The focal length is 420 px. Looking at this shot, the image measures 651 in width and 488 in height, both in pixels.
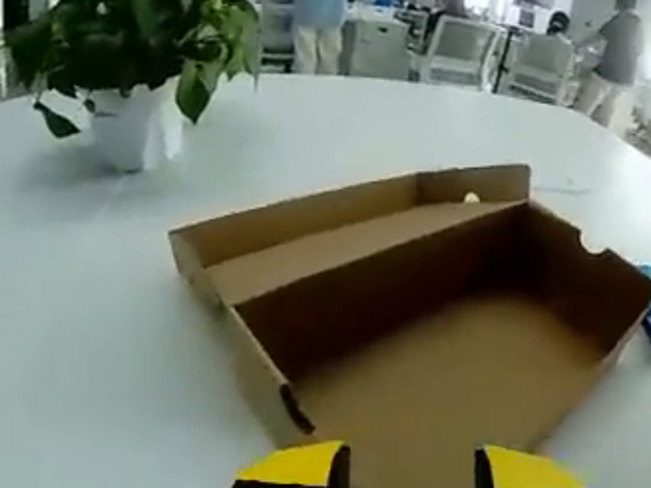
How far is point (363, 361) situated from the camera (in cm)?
30.9

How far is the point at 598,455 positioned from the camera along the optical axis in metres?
0.234

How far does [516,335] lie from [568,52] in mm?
3030

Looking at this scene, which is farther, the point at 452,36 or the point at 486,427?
the point at 452,36

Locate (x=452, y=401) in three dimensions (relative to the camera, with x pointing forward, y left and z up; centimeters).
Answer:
(27.9, -8.9, -11.5)

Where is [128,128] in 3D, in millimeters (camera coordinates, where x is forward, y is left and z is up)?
(500, 267, 149)

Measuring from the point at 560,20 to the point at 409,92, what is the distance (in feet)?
8.088

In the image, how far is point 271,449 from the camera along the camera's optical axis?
0.251 meters

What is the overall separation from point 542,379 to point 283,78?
0.912m

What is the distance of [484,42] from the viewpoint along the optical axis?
233.8cm

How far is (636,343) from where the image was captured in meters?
0.326

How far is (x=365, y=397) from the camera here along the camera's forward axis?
0.282 meters

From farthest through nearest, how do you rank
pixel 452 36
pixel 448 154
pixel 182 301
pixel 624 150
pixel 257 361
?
pixel 452 36, pixel 624 150, pixel 448 154, pixel 182 301, pixel 257 361

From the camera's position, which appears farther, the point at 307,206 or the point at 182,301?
the point at 307,206

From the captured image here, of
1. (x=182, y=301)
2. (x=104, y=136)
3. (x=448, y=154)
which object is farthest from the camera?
(x=448, y=154)

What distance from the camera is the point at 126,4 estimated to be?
14.31 inches

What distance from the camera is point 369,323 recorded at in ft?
1.080

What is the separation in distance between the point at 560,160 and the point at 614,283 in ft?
1.684

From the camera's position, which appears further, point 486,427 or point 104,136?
point 104,136

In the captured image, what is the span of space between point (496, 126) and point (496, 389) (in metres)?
0.704

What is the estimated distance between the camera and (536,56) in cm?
260.2

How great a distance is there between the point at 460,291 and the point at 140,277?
0.307m

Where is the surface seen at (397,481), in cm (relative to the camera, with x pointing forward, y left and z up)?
(22.9, -3.9, -14.8)
